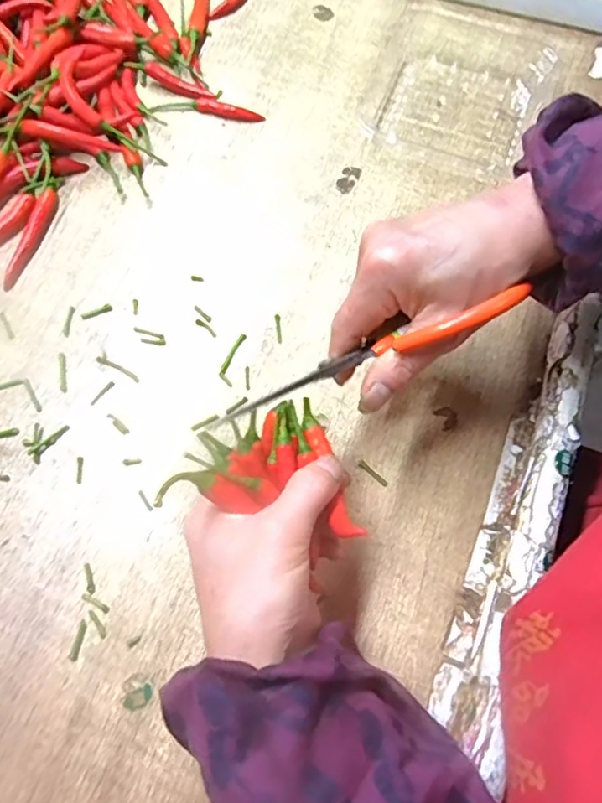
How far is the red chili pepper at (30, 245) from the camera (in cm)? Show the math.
Edges: (53, 190), (7, 290)
Actual span ≈ 7.9 cm
Span in pixels = sqrt((53 - 7)^2 + (290 - 190)^2) = 110 px
Focal length ≈ 600 px
Depth = focal length * actual span / span in pixels = 600 * 7.9 / 110 = 43.1 cm
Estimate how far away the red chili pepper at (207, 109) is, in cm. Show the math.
Edges: (149, 108), (265, 118)
Actual span ≈ 9.1 cm
Span in pixels = sqrt((265 - 149)^2 + (118 - 108)^2) = 116 px
Depth = focal length * actual span / span in pixels = 600 * 9.1 / 116 = 47.1 cm
